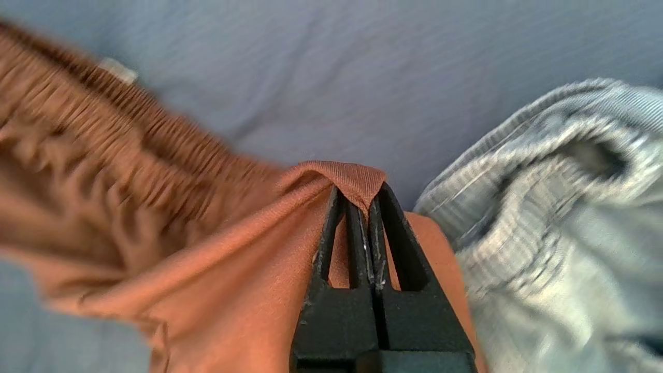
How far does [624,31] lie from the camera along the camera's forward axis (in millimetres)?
233

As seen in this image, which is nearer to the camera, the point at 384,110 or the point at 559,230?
the point at 559,230

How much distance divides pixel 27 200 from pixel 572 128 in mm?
337

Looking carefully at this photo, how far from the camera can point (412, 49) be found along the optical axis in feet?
0.83

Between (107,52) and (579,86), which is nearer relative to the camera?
(579,86)

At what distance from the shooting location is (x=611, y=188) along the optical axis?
6.48 inches

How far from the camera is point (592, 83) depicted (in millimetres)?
197

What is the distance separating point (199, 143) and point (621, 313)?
312mm

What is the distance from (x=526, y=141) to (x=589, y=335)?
0.13m

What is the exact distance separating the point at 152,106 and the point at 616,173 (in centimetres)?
31.6

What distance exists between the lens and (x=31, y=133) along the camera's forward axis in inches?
9.07

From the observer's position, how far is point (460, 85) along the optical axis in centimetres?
25.4

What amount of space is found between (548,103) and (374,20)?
0.14m

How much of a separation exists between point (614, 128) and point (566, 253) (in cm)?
7.5

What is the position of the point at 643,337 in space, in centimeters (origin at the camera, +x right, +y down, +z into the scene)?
(19.1, 9.0, 20.3)

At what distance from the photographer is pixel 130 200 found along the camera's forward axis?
0.23 metres

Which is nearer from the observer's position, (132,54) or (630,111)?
(630,111)

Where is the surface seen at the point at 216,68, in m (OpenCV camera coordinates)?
(-0.096, -0.101, 0.270)

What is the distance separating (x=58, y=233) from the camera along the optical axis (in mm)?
226

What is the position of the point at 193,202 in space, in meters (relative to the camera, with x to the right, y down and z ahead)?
(-0.099, 0.008, 0.235)

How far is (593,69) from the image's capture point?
238 millimetres
